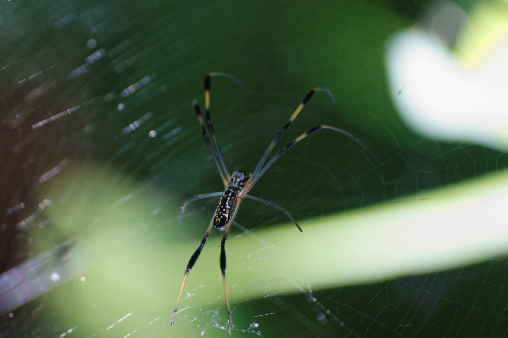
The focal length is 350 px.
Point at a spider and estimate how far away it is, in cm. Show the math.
Location: (240, 180)
Opposite edges: (171, 324), (313, 88)
Apparent size = sqrt((313 - 171)^2 + (324 - 88)^2) = 275 px
Actual size ≈ 9.2 cm
Distance from the camera = focal length * actual size / apparent size = 350 * 9.2 / 275 = 11.7 cm
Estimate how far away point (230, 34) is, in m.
0.159
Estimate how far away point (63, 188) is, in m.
0.151
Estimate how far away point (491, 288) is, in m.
0.094
